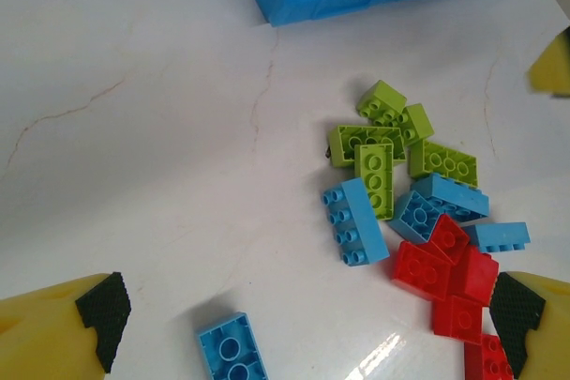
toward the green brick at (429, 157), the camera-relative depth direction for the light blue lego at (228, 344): farther
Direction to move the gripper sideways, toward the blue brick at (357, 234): right.
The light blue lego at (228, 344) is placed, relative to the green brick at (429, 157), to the left in this shot.
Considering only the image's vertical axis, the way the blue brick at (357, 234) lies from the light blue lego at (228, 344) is up.
